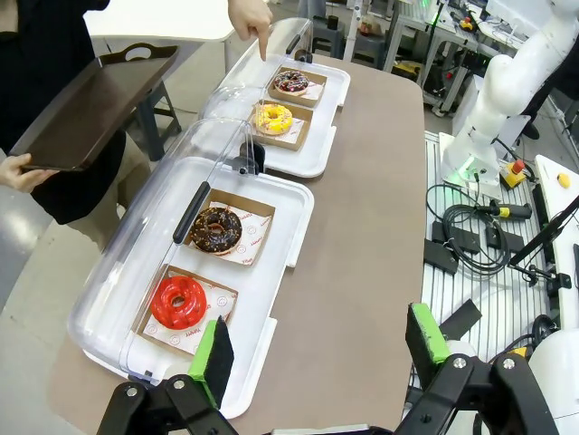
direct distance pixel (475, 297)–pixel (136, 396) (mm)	858
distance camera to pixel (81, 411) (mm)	400
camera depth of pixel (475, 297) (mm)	742
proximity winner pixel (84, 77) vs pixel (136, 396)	pixel (136, 396)
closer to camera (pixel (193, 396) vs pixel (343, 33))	pixel (193, 396)
